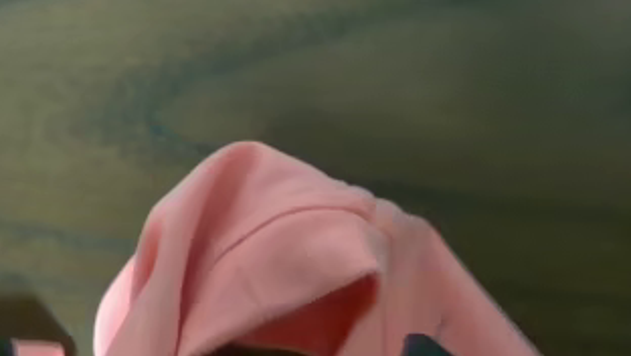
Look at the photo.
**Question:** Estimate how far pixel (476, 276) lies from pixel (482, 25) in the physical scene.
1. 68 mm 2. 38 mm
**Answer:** 1

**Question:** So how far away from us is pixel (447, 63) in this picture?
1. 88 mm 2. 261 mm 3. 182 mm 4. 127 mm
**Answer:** 3

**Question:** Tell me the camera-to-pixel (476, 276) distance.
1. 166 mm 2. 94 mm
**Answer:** 1

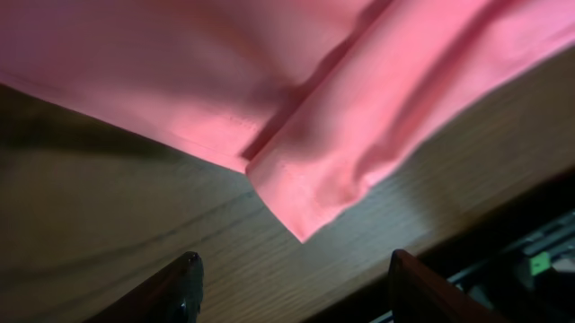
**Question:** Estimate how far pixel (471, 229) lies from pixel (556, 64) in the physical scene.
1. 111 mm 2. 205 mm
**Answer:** 1

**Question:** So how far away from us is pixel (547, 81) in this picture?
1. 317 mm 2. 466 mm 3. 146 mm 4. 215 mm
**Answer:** 3

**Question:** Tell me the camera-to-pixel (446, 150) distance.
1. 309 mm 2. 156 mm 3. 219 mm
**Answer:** 2

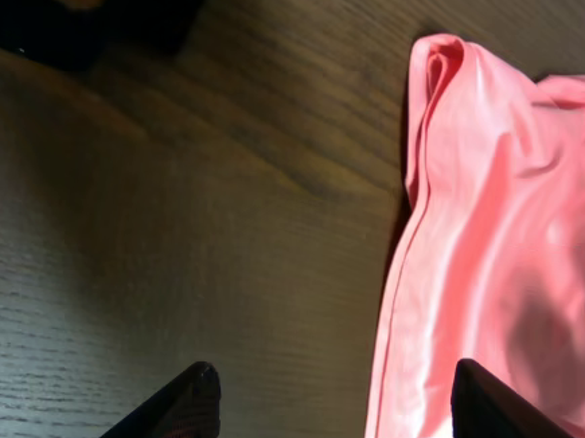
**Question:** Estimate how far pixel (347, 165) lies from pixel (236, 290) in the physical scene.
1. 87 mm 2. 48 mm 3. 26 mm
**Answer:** 1

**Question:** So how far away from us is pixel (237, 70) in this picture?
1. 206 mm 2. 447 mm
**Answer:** 1

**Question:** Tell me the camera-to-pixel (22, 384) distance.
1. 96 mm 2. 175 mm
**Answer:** 2

